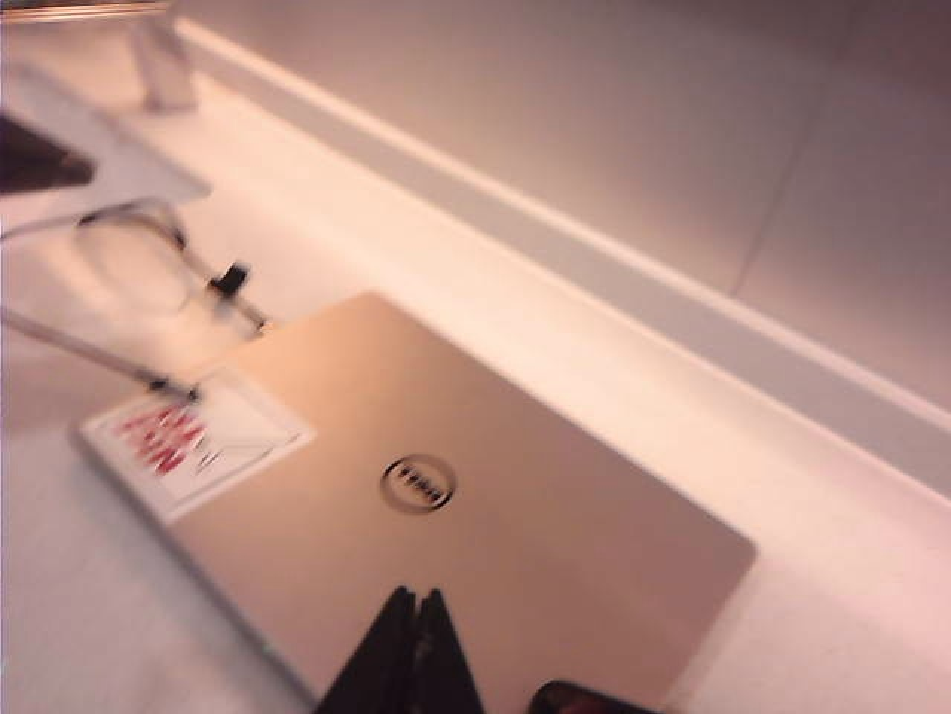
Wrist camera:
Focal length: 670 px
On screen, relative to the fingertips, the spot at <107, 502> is higher.
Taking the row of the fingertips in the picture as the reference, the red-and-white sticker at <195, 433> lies above it.
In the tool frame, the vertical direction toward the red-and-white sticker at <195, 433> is down.
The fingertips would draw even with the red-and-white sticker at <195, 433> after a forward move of 238 mm.
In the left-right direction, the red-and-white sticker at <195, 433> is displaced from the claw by 159 mm to the left.
